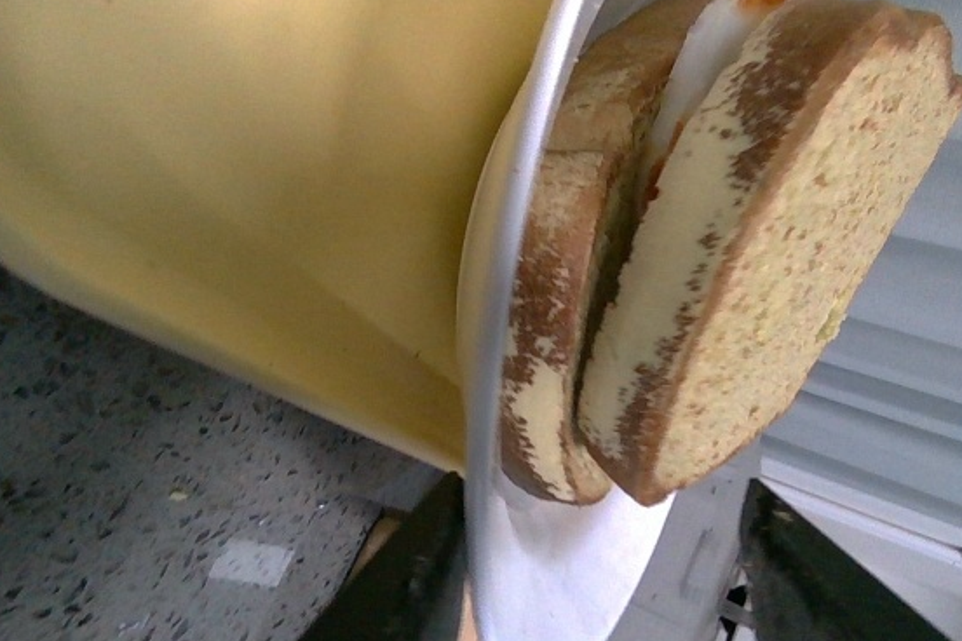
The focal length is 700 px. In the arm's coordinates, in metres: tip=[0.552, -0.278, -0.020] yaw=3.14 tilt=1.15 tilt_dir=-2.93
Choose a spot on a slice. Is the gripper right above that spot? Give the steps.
Slice: at (795, 169)
Spot straight below the gripper: (371, 444)
Error right in the picture ≈ 0.021 m
Error up in the picture ≈ 0.046 m
Picture right, in the arm's axes = (cos(yaw), sin(yaw)) = (cos(3.14), sin(3.14)) = (-1.000, 0.002)
Picture up, in the arm's axes = (-sin(yaw), cos(yaw)) = (-0.002, -1.000)
Move = error right · picture right + error up · picture up = 0.021 · (-1.000, 0.002) + 0.046 · (-0.002, -1.000) = (-0.021, -0.046) m
Target = tip + move = (0.552, -0.278) + (-0.021, -0.046) = (0.531, -0.324) m
Distance to move = √((-0.021)² + (-0.046)²) = 0.051 m
Lined up (within 0.02 m)? 0.051 ≥ 0.02, so no
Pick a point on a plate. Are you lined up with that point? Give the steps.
Plate: at (558, 570)
Spot straight below the gripper: (371, 444)
Error right in the picture ≈ 0.051 m
Error up in the picture ≈ -0.052 m
Picture right, in the arm's axes = (cos(yaw), sin(yaw)) = (cos(3.14), sin(3.14)) = (-1.000, 0.002)
Picture up, in the arm's axes = (-sin(yaw), cos(yaw)) = (-0.002, -1.000)
Move = error right · picture right + error up · picture up = 0.051 · (-1.000, 0.002) + (-0.052) · (-0.002, -1.000) = (-0.051, 0.052) m
Target = tip + move = (0.552, -0.278) + (-0.051, 0.052) = (0.501, -0.226) m
Distance to move = √((-0.051)² + 0.052²) = 0.073 m
Lined up (within 0.02 m)? 0.073 ≥ 0.02, so no
